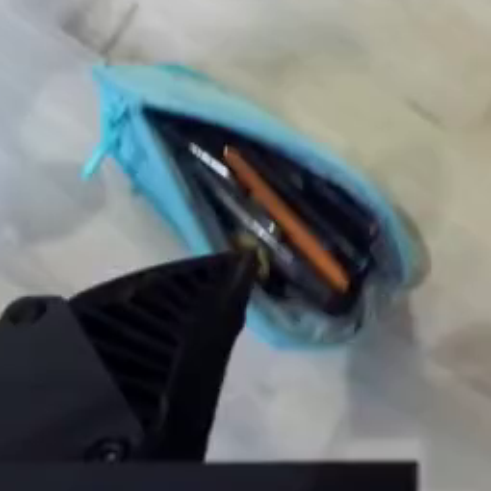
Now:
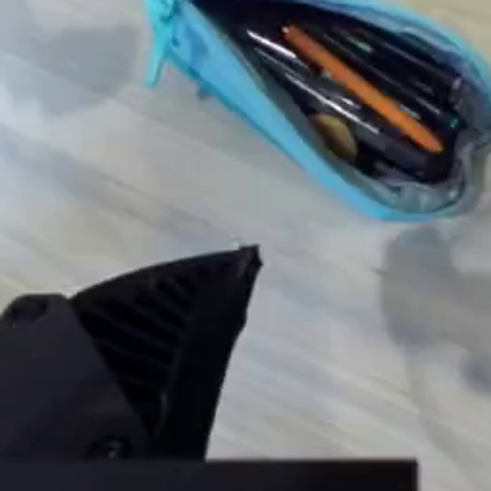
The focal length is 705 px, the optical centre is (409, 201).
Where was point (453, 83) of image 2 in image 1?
[369, 228]
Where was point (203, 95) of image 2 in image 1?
[135, 192]
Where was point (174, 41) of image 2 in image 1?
[118, 141]
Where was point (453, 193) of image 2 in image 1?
[349, 330]
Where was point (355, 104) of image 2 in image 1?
[275, 230]
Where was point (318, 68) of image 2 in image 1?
[248, 190]
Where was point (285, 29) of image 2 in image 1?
[224, 152]
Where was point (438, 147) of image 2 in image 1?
[345, 283]
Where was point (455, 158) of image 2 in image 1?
[359, 296]
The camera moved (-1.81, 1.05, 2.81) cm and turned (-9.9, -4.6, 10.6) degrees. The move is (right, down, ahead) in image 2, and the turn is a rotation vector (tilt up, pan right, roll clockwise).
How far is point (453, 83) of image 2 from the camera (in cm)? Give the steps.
Match in image 1: (369, 228)
Lens distortion: small
Corrected for the turn = (369, 228) rotated by (9.9, 4.6, -10.6) degrees = (420, 108)
Disparity in x = 420 − 453 = -33 px
Pixels from centre = 420 − 409 = 11 px
Depth = (focal length × move right − pixels from centre × move ahead) ÷ disparity = (705 × (-1.81) − 11 × 2.81) ÷ (-33) = (-1276.05 − 30.91) ÷ (-33) = -1306.96 ÷ (-33) = 39.6 cm
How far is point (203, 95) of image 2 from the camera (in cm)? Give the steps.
Match in image 1: (135, 192)
Lens distortion: small
Corrected for the turn = (135, 192) rotated by (9.9, 4.6, -10.6) degrees = (187, 116)
Disparity in y = 116 − 95 = 21 px
Pixels from centre = 116 − 201 = -85 px
Depth = (focal length × move down − pixels from centre × move ahead) ÷ disparity = (705 × 1.05 − (-85) × 2.81) ÷ 21 = (740.25 − (-238.85)) ÷ 21 = 979.1 ÷ 21 = 46.6 cm
